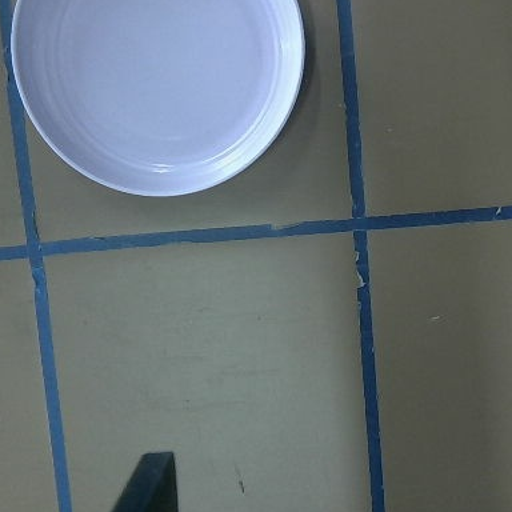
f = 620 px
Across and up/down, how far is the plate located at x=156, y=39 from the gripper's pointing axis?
12.7 cm to the left and 17.0 cm up
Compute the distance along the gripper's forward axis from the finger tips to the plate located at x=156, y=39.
30.2 cm
